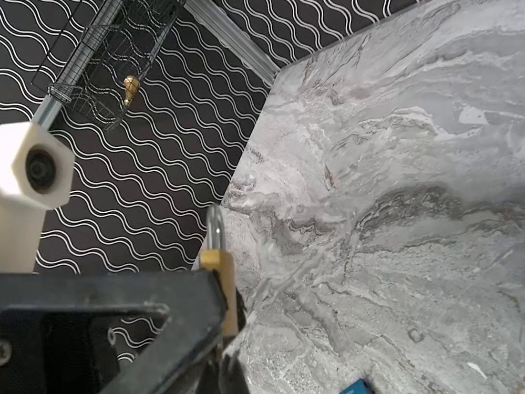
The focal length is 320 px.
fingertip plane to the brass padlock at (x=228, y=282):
0.018m
